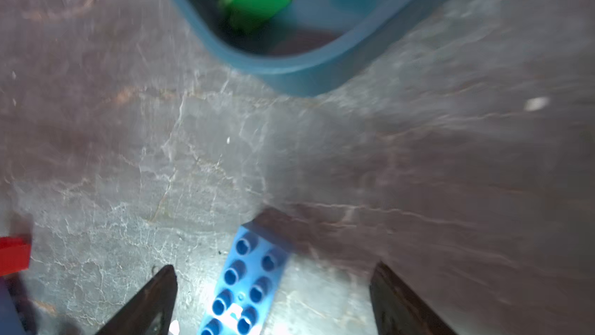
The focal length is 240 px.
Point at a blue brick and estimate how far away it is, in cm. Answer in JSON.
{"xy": [238, 308], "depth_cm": 12.9}
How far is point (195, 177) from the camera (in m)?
0.169
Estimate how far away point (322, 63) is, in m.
0.085
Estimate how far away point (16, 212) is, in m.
0.217
